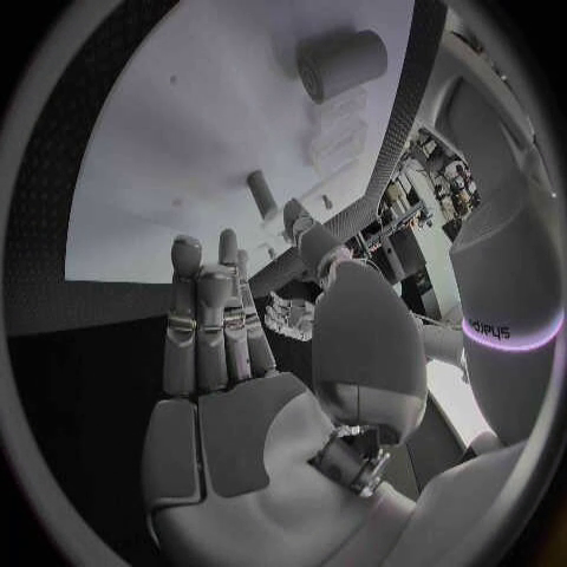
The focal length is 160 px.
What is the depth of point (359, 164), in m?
0.212
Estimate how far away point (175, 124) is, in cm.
6.7
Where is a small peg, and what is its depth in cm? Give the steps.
Location: (262, 193)
Endpoints: (251, 171), (272, 218)
Apparent size = √((272 − 251)² + (218 − 171)²) = 51 px
Real size ≈ 4.4 cm
Distance from the camera = focal length × real size ÷ apparent size = 160 × 4.4 ÷ 51 = 13.8 cm
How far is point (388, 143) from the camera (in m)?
0.196
